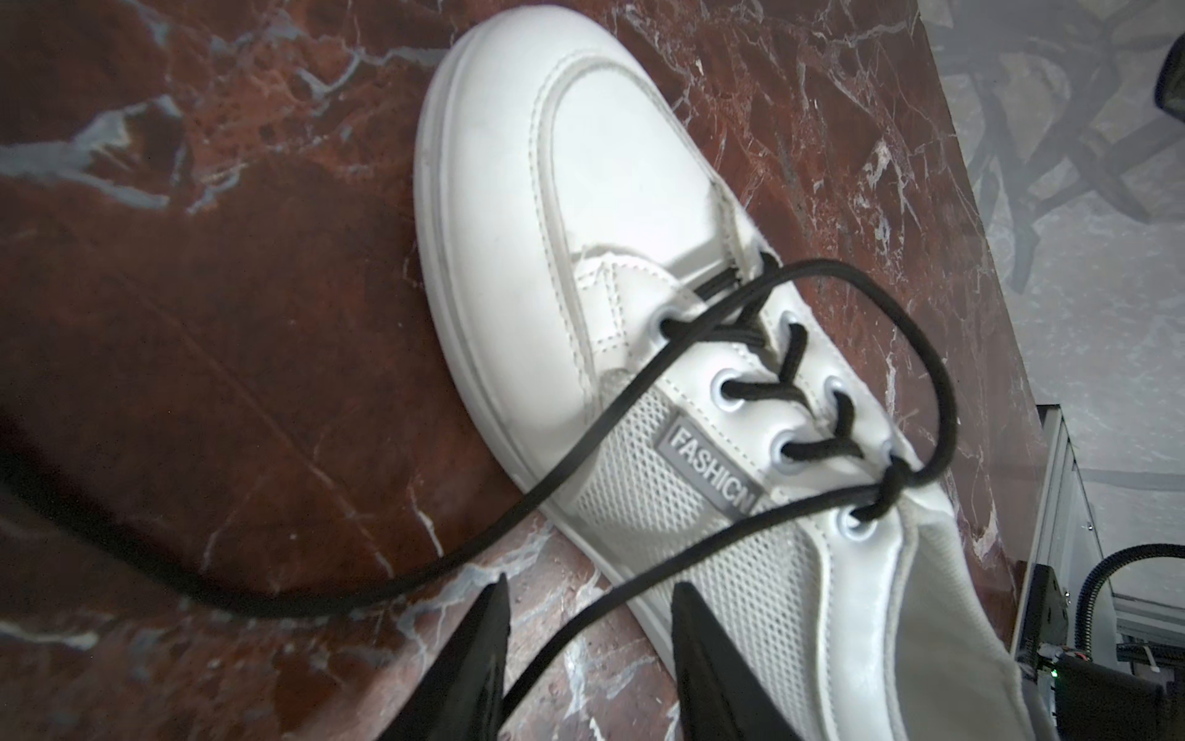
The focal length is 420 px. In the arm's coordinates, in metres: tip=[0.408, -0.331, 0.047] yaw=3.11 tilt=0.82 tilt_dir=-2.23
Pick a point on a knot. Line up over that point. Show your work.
Knot: at (898, 474)
Where the gripper would land: (524, 571)
Gap right in the image ≈ 0.057 m
Gap up in the image ≈ 0.028 m
Image right, in the arm's axes = (cos(yaw), sin(yaw)) = (cos(3.11), sin(3.11)) = (-1.000, 0.032)
Image up, in the arm's axes = (-sin(yaw), cos(yaw)) = (-0.032, -1.000)
Move = gap right × image right + gap up × image up = 0.057 × (-1.000, 0.032) + 0.028 × (-0.032, -1.000) = (-0.058, -0.026) m
Target = tip + move = (0.408, -0.331) + (-0.058, -0.026) = (0.350, -0.357) m
Distance to move = √((-0.058)² + (-0.026)²) = 0.064 m
Lined up to begin with (within 0.02 m)? 0.064 ≥ 0.02, so no
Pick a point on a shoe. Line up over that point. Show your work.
Shoe: at (586, 235)
Where the gripper would land: (524, 571)
Gap right in the image ≈ -0.008 m, ignoring height (the point only appears right of the landing spot because of the viewpoint)
Gap up in the image ≈ 0.077 m
Image right, in the arm's axes = (cos(yaw), sin(yaw)) = (cos(3.11), sin(3.11)) = (-1.000, 0.032)
Image up, in the arm's axes = (-sin(yaw), cos(yaw)) = (-0.032, -1.000)
Move = gap right × image right + gap up × image up = -0.008 × (-1.000, 0.032) + 0.077 × (-0.032, -1.000) = (0.006, -0.077) m
Target = tip + move = (0.408, -0.331) + (0.006, -0.077) = (0.414, -0.408) m
Distance to move = √(0.006² + (-0.077)²) = 0.077 m
Lined up to begin with (within 0.02 m)? 0.077 ≥ 0.02, so no
